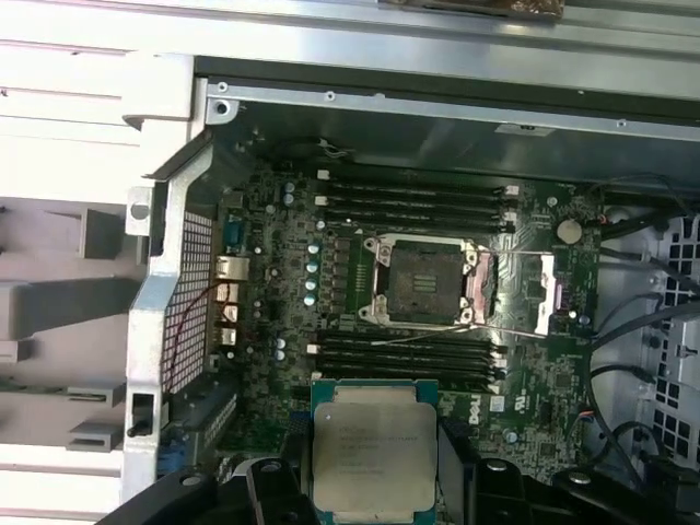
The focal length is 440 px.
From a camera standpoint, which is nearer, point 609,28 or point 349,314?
point 349,314

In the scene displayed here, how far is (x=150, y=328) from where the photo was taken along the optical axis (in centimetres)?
19.9

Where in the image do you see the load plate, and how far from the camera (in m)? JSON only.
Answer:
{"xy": [481, 287], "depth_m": 0.348}

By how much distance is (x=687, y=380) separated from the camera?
10.81 inches

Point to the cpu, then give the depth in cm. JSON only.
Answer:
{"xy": [372, 446], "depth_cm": 15.0}

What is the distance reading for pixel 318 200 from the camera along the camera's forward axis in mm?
333

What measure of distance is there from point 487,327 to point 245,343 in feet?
0.64

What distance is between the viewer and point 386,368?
0.35 m

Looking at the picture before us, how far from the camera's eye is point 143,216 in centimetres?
21.4

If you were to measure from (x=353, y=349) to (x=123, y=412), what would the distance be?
0.20m

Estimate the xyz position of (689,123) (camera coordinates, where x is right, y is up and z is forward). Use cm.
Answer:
(16.3, 7.0, 20.4)

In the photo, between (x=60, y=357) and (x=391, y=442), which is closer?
(x=391, y=442)

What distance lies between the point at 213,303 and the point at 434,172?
0.664 feet

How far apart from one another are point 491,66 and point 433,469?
0.35 meters

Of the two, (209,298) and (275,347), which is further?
(275,347)

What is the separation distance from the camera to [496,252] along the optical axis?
352mm

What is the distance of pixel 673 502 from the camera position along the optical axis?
0.29 m

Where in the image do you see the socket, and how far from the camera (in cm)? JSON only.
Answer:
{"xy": [426, 280], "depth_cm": 35.1}

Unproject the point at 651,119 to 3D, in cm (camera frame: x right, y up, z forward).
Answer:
(14.4, 7.1, 20.4)

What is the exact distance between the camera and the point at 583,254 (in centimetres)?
35.5
